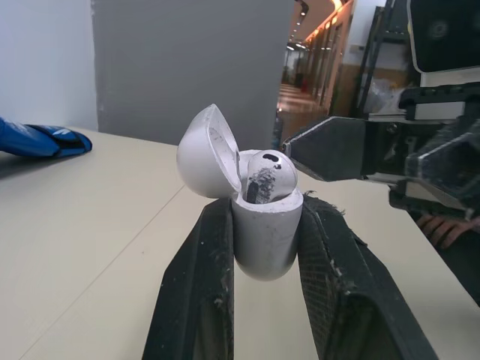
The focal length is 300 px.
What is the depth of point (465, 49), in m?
0.119
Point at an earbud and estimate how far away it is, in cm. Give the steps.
Location: (272, 178)
Opposite edges: (247, 175), (297, 179)
Size in pixels = √((297 − 247)² + (179 − 175)²) = 50 px
Actual size ≈ 1.4 cm
Depth = focal length × actual size / size in pixels = 300 × 1.4 / 50 = 8.4 cm
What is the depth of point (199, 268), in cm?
6.3
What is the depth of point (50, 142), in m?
0.503
